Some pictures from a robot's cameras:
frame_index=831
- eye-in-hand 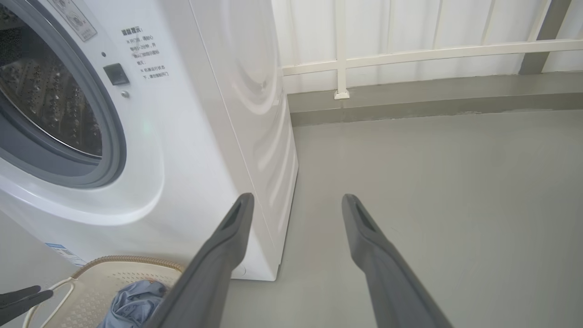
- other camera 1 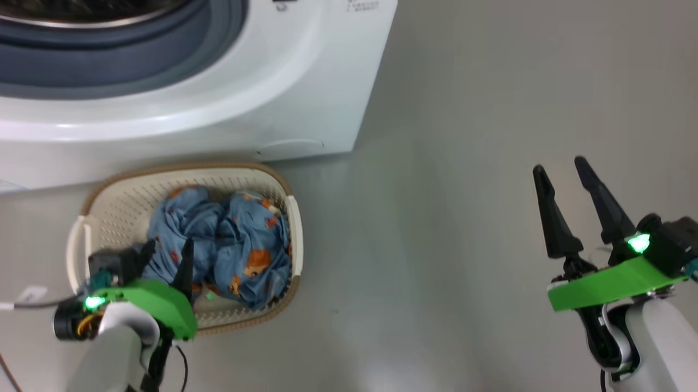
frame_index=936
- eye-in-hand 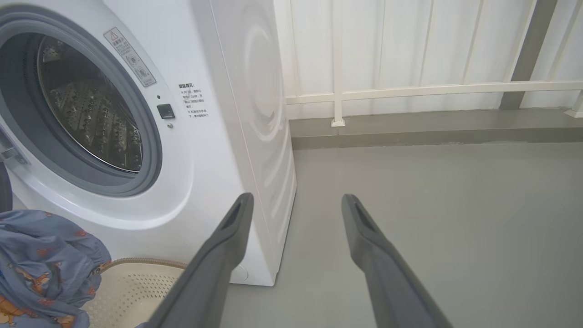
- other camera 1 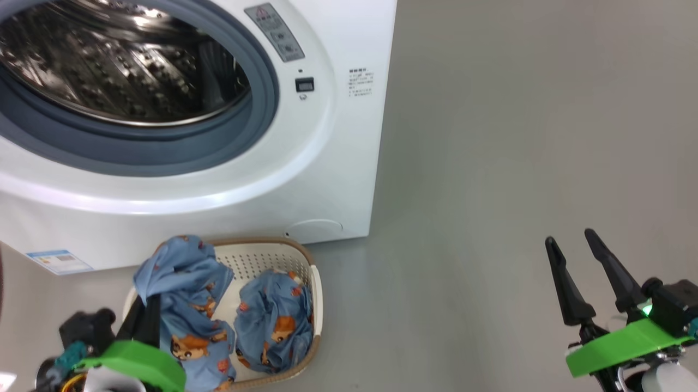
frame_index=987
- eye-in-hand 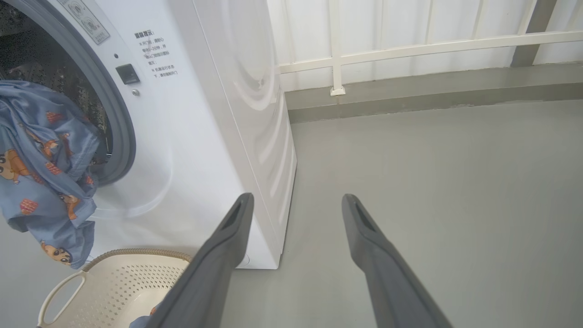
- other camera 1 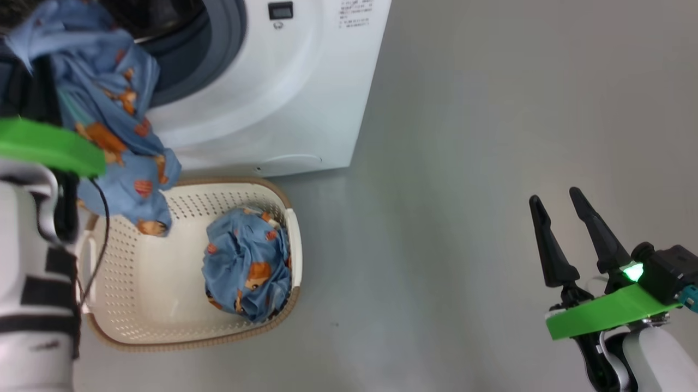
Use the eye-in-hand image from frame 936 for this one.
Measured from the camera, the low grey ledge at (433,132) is 40.8 inches away.
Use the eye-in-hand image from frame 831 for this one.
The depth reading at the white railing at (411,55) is 37.8 inches.
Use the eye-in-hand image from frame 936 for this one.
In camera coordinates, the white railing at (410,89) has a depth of 42.4 inches.
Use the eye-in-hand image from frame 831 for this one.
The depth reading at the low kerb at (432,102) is 36.8 inches.
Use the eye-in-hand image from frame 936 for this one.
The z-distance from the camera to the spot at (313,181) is 37.1 inches.
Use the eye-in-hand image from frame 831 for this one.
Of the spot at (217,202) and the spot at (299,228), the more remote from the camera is the spot at (299,228).
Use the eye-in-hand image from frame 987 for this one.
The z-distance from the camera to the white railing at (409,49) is 38.4 inches.
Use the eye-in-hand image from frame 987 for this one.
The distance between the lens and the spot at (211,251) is 2.9 inches.
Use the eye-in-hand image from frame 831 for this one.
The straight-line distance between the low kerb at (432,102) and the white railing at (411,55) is 9.0 inches.
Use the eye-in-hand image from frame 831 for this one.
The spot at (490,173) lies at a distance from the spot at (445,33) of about 25.1 inches.
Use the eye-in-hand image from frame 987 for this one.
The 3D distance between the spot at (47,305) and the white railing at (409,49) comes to 55.6 inches.
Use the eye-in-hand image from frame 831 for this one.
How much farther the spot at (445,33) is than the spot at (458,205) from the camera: 11.9 inches.
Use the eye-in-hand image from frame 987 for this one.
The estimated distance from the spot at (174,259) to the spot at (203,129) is 12.8 inches.
